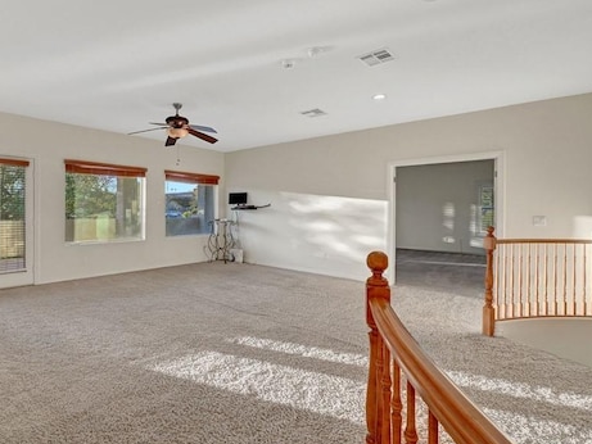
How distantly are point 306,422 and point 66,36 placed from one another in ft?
11.1

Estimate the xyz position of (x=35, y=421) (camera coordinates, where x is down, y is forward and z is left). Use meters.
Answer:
(1.16, 1.85, 1.53)

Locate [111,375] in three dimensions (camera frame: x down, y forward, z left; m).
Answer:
(1.14, 2.42, 1.39)

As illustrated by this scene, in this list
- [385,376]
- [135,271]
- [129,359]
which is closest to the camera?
[385,376]

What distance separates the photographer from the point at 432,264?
26.5ft

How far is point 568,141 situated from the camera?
15.2ft

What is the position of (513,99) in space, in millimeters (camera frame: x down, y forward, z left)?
(-1592, 4680, -2750)

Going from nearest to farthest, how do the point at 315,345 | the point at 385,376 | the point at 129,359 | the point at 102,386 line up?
the point at 385,376
the point at 102,386
the point at 129,359
the point at 315,345

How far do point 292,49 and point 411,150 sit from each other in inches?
132

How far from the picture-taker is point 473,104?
16.0 ft

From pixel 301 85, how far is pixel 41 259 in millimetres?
4801

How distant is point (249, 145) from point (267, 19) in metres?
4.96

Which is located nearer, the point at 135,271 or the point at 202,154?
the point at 135,271

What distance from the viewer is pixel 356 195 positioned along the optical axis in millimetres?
6261

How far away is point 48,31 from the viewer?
246 centimetres

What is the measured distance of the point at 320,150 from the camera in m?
6.67

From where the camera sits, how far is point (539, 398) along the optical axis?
252 cm

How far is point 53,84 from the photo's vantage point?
3.53m

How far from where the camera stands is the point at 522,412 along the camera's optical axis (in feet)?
7.65

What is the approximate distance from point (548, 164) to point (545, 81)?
119 cm

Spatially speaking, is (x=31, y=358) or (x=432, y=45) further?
(x=432, y=45)

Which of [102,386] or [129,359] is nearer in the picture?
[102,386]

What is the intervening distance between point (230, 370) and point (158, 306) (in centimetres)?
198
